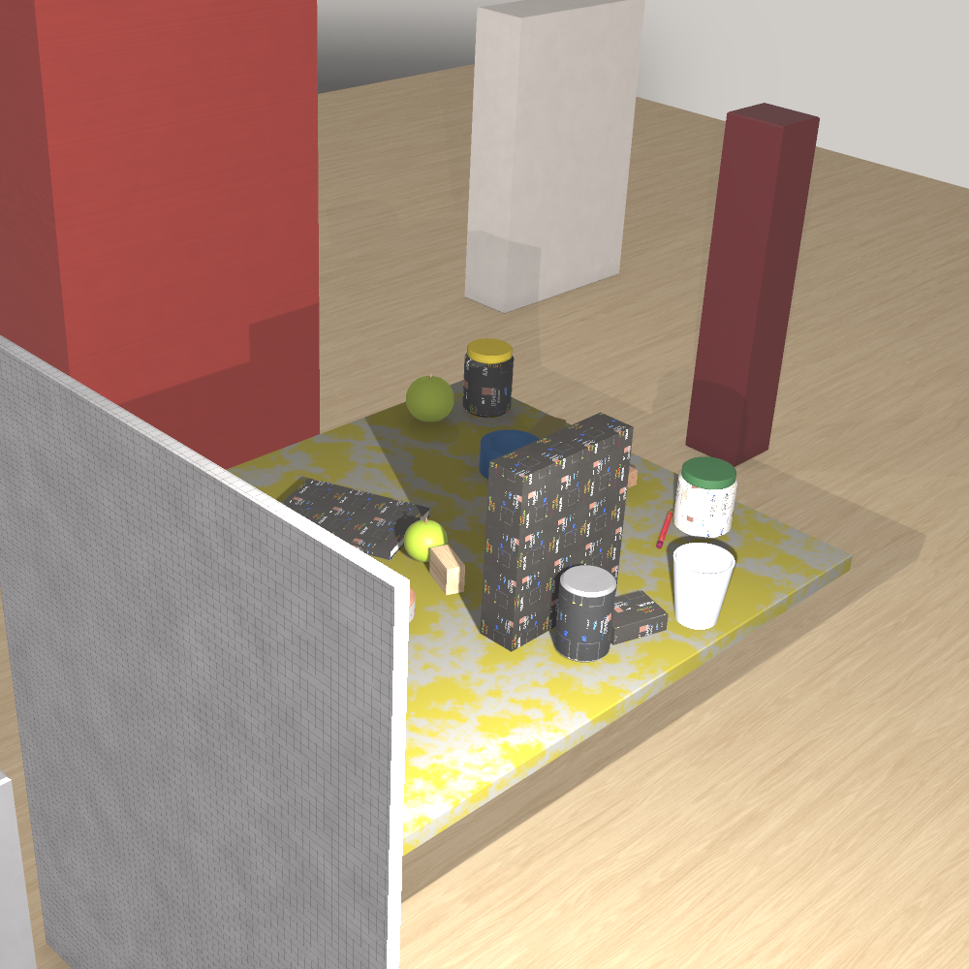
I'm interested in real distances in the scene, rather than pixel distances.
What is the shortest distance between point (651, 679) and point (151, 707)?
65.2 cm

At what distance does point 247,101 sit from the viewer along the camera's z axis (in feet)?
11.548

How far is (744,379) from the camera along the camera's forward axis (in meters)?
4.019

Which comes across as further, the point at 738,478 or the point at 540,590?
the point at 738,478

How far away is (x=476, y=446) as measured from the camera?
98.92 inches

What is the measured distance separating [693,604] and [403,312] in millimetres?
3108

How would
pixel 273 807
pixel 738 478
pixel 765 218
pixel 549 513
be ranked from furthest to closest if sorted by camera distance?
1. pixel 738 478
2. pixel 765 218
3. pixel 549 513
4. pixel 273 807

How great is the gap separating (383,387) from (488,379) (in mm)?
1954

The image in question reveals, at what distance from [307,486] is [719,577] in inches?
26.88

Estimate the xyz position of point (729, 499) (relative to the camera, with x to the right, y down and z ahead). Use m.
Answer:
(0.367, 0.023, 2.253)

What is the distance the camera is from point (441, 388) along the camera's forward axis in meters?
2.545

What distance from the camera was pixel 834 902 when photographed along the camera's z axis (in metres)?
2.693

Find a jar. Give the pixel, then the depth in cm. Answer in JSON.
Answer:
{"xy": [705, 497], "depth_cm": 223.9}

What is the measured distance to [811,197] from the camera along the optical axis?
6.325 m

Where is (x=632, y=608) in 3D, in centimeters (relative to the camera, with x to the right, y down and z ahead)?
(20.2, 16.9, 205.2)

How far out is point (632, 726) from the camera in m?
3.113

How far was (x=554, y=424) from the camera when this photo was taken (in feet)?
8.299

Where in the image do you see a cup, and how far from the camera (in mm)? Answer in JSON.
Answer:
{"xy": [701, 583], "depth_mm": 2017}

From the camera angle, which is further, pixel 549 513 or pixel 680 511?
pixel 680 511
